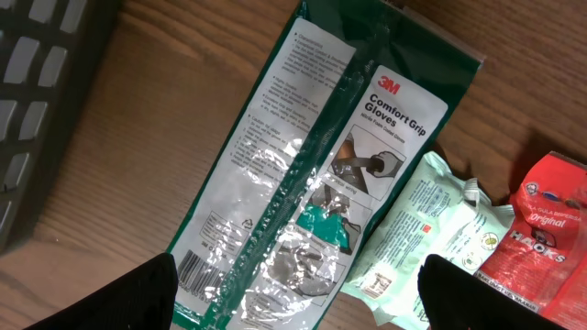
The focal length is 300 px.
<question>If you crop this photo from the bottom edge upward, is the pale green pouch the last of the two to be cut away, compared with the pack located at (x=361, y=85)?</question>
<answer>no</answer>
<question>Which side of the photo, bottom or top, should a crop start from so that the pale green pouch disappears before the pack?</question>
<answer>bottom</answer>
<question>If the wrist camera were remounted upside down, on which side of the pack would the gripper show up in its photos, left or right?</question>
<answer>right</answer>
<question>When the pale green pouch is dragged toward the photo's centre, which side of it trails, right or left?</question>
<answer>right</answer>
